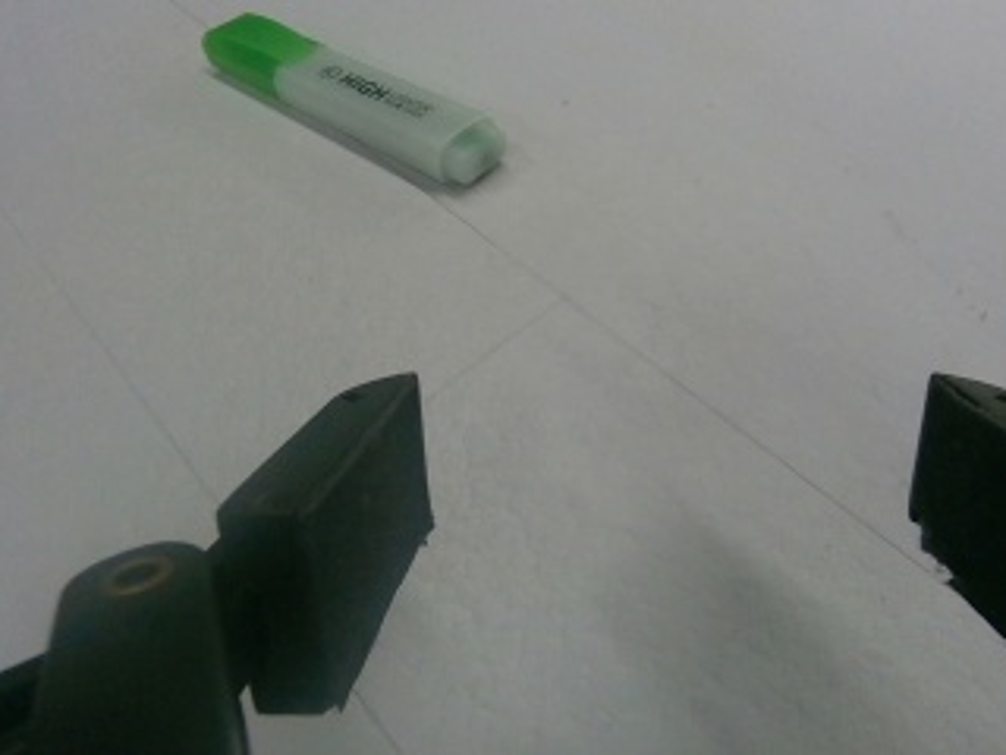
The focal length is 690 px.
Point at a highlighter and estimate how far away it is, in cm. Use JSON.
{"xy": [356, 99], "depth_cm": 20.8}
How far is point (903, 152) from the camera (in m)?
0.216
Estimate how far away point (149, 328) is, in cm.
17.4
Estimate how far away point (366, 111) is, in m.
0.205
